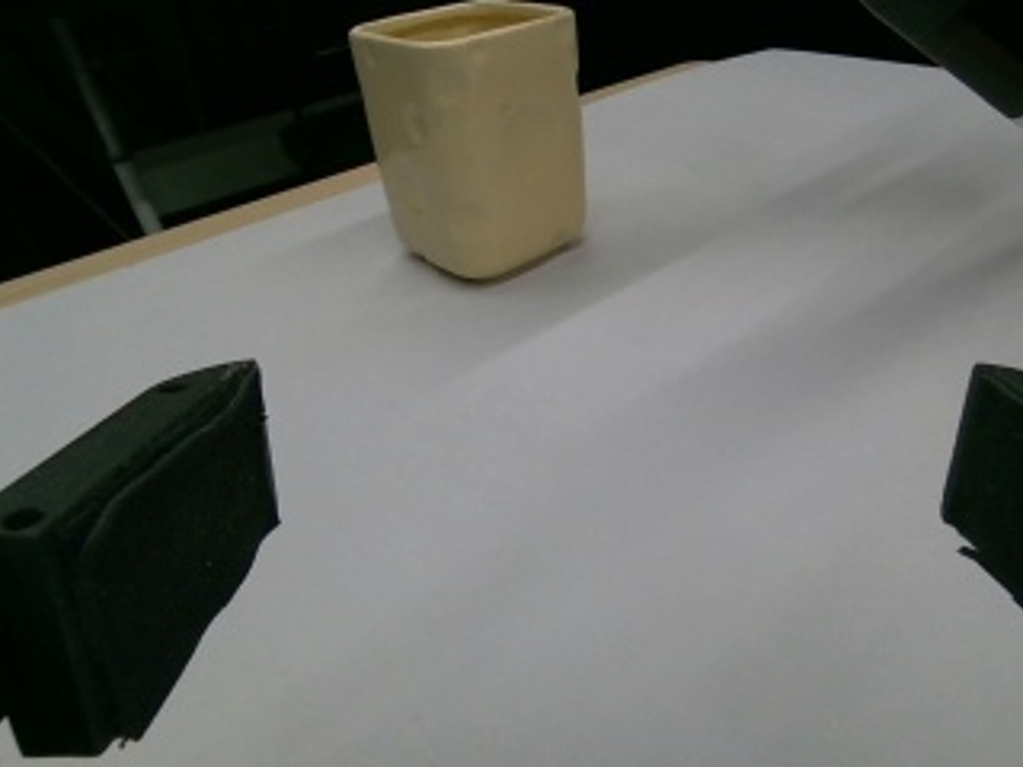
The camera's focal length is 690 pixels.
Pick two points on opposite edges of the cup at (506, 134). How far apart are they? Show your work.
True size: about 9.6 cm
Edges: (380, 160), (580, 120)
Apparent size = sqrt((580 - 380)^2 + (160 - 120)^2) = 204 px
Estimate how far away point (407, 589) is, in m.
0.190
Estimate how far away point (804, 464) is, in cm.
21.9
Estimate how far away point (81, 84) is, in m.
1.363
